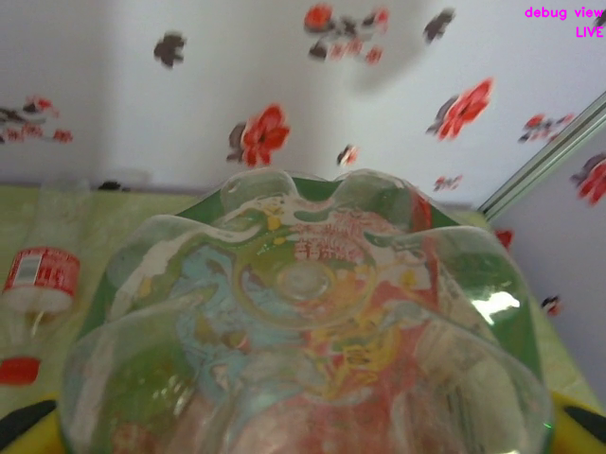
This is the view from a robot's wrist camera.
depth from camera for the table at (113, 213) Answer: Around 0.514 m.
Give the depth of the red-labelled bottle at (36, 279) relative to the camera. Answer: Around 0.367 m.
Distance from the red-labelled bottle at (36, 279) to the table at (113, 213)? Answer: Around 0.163 m.
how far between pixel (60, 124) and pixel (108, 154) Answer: Around 0.066 m.
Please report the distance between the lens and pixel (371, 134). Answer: Around 0.601 m.
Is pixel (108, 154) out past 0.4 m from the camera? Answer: Yes.
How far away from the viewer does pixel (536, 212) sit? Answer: Around 0.800 m.
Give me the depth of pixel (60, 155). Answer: Around 0.485 m.
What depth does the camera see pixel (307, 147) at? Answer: Around 0.588 m.
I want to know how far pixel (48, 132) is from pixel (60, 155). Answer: Around 0.036 m.
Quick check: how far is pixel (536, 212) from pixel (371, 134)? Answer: Around 0.458 m.
